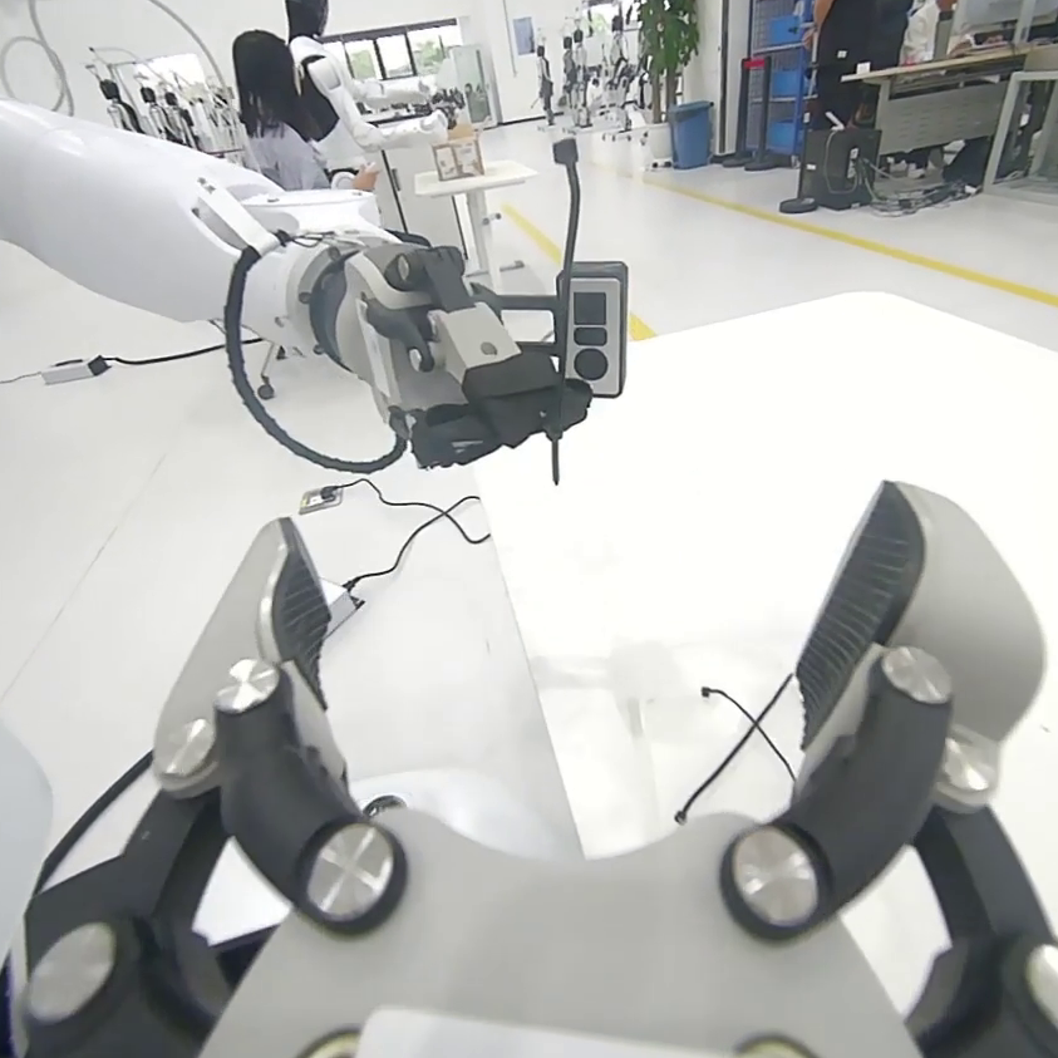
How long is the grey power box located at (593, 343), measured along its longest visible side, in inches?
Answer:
about 2.6 in
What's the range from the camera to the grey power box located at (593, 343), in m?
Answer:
about 0.290 m
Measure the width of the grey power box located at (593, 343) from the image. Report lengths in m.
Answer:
about 0.034 m
